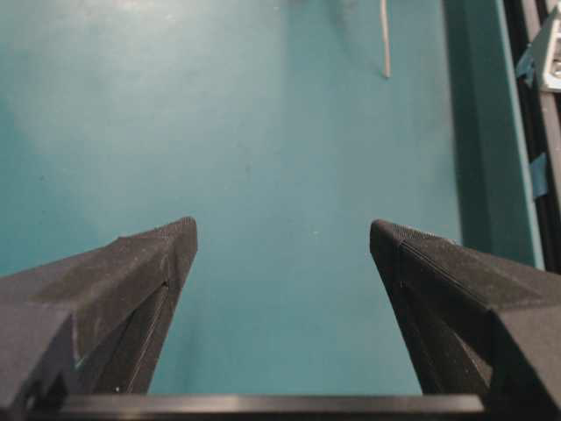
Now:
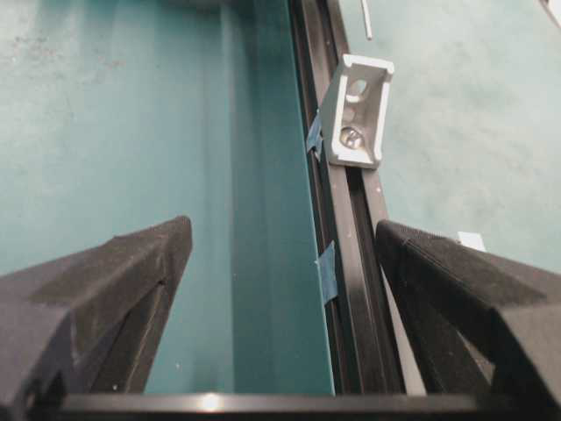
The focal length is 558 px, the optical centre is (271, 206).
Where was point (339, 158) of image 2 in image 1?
[549, 86]
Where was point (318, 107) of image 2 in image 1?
[529, 42]
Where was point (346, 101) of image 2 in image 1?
[557, 38]
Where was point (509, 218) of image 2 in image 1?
out of view
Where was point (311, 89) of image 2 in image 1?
[521, 23]
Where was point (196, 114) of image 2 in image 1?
[418, 46]
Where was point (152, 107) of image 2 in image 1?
[384, 42]
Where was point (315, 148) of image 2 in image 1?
[525, 76]
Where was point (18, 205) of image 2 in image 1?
[302, 126]
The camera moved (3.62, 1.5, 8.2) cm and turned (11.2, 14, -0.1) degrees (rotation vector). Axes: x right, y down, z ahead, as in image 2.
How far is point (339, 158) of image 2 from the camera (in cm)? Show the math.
Match in image 1: (549, 86)
Lens distortion: small
Without the rotation = (549, 86) rotated by (-11.2, -14, 0.1) degrees = (390, 203)
Shift in x = 390 − 339 = 51 px
Pixels from centre = 390 − 271 = 119 px
Depth = (focal length × move right − pixels from centre × move ahead) ÷ shift = (558 × 3.62 − 119 × 8.2) ÷ 51 = (2019.96 − 975.8) ÷ 51 = 1044.16 ÷ 51 = 20.5 cm
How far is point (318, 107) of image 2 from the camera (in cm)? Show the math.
Match in image 1: (529, 42)
Lens distortion: small
Without the rotation = (529, 42) rotated by (-11.2, -14, 0.1) degrees = (372, 164)
Shift in y = 164 − 107 = 57 px
Pixels from centre = 164 − 206 = -42 px
Depth = (focal length × move down − pixels from centre × move ahead) ÷ shift = (558 × 1.5 − (-42) × 8.2) ÷ 57 = (837 − (-344.4)) ÷ 57 = 1181.4 ÷ 57 = 20.7 cm
